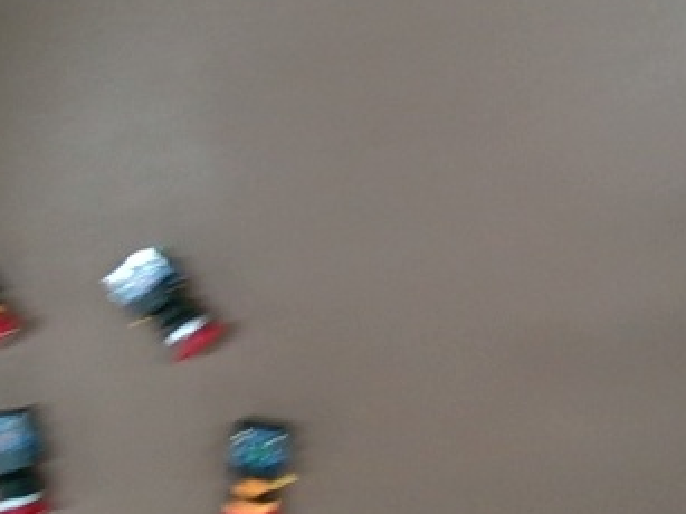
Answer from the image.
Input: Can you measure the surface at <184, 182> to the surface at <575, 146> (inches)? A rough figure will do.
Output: approximately 11 inches
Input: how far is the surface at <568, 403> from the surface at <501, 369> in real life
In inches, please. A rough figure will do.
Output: approximately 2 inches
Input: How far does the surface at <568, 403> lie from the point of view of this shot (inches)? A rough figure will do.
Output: approximately 24 inches
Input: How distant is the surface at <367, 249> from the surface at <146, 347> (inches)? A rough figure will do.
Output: approximately 7 inches
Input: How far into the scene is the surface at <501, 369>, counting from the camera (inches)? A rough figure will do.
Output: approximately 24 inches
